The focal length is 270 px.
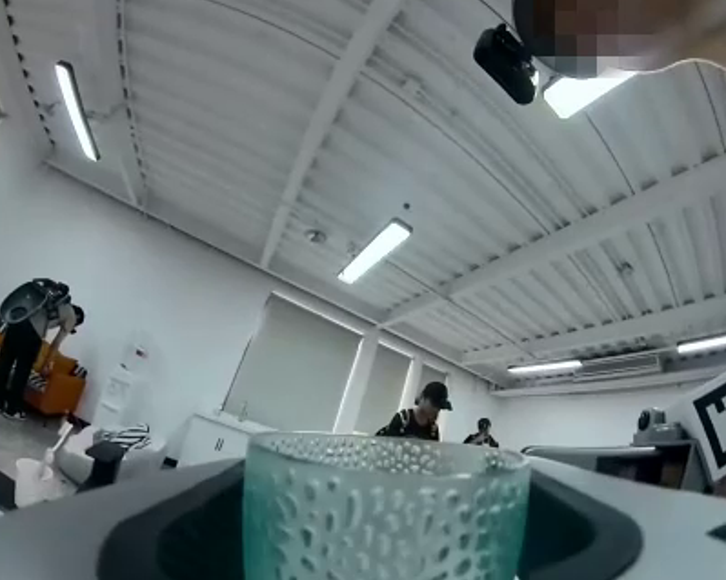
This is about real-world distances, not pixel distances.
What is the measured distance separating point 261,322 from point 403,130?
9.293 feet

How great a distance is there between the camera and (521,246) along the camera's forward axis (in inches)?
84.95

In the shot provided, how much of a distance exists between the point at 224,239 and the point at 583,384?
18.106 ft

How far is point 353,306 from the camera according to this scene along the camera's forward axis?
12.751ft

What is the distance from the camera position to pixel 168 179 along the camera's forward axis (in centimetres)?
269.3

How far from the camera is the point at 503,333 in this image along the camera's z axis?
3284mm

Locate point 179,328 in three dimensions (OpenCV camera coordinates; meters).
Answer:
(-2.203, 0.401, 2.954)

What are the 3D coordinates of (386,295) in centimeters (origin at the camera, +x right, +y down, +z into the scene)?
(31.3, 6.8, 363.2)

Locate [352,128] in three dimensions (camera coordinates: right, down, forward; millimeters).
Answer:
(-84, -1111, 1780)

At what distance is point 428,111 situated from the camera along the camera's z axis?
152.3cm

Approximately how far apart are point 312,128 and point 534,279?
7.655 feet

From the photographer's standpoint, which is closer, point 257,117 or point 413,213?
point 257,117

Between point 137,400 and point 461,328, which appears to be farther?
point 461,328

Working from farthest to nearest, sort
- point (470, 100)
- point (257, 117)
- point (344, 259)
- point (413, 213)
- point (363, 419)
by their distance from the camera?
point (363, 419), point (344, 259), point (413, 213), point (257, 117), point (470, 100)

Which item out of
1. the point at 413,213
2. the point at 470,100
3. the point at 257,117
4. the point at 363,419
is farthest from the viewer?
the point at 363,419

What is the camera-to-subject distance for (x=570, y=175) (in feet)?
4.87

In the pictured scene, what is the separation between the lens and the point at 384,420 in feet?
12.52

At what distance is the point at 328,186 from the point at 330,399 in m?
2.72

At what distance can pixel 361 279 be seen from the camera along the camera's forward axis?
11.311 feet

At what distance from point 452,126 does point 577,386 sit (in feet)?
13.54

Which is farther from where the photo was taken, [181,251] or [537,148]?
[181,251]

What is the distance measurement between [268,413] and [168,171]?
3.04 metres

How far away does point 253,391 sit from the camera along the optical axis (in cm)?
318.2
